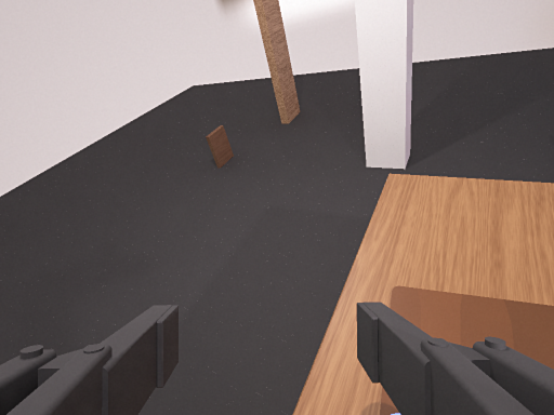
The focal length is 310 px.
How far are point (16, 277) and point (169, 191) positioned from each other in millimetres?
1210

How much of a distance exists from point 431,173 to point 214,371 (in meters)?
1.744

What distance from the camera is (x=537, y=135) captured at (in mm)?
2137

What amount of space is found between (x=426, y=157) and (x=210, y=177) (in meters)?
1.728

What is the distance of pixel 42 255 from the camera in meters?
2.365

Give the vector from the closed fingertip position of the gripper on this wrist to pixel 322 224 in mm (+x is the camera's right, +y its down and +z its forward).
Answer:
(284, 52, 1792)

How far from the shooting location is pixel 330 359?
389 millimetres

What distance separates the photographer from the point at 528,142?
2101 mm

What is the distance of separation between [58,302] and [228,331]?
1182mm

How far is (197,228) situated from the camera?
2.184 m

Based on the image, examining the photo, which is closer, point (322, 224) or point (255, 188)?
point (322, 224)

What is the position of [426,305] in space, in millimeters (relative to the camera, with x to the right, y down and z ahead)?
(198, 130, 415)

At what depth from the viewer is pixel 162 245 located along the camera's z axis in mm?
2117

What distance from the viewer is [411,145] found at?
2.408m

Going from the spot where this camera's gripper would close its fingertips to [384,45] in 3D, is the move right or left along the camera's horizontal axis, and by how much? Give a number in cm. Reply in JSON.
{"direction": "right", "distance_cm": 60.9}

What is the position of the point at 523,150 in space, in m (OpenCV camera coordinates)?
(1.600, -0.369, 2.041)

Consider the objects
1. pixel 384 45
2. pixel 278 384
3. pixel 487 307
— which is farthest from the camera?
pixel 384 45

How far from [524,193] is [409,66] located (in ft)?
5.286

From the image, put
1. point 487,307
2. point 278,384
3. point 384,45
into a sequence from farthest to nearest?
point 384,45
point 278,384
point 487,307

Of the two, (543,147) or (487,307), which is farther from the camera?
(543,147)

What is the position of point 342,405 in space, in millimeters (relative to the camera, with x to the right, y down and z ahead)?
(72, 219, 346)

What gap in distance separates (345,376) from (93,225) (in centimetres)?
269.0

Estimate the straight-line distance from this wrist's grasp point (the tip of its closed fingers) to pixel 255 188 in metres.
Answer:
2.315

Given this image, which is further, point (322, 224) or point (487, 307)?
point (322, 224)

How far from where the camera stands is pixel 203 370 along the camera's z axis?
1346 mm

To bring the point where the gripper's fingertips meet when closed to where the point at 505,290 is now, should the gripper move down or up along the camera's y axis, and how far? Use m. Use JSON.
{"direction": "down", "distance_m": 0.057}

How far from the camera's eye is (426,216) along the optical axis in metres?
0.546
